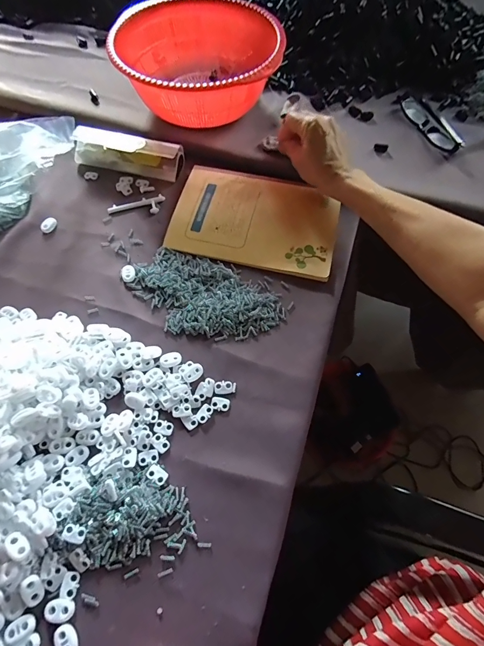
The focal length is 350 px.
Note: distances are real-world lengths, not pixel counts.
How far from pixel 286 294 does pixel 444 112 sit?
1.395ft

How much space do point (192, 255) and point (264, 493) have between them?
0.913 feet

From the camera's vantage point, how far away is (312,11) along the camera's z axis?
22.62 inches

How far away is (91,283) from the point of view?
42.5cm

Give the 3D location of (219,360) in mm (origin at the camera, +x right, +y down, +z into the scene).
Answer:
(-24, 40, 377)

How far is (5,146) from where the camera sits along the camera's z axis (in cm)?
44.0

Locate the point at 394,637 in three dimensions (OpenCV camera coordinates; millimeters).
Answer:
(126, 258, 291)

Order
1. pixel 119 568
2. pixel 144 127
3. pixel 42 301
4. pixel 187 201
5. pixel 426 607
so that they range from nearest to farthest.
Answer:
pixel 119 568 → pixel 426 607 → pixel 42 301 → pixel 187 201 → pixel 144 127

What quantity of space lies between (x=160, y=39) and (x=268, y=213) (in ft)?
1.207

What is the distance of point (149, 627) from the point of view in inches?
10.91

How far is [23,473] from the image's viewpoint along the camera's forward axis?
31.1cm

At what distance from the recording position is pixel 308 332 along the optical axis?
392 mm

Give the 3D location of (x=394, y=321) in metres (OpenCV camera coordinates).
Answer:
(0.397, -0.005, 0.919)

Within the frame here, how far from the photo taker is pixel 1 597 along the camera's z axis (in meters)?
0.277

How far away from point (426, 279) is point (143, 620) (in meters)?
0.393

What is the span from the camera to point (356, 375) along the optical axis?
87.8 centimetres

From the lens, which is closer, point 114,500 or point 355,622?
point 114,500

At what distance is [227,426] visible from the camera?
1.141 feet

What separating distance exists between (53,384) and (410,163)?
1.757 feet

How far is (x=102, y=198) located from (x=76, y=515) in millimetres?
388

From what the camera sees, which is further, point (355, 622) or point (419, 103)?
point (419, 103)

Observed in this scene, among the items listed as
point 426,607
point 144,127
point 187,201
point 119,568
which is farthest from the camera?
point 144,127

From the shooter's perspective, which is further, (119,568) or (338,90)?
(338,90)
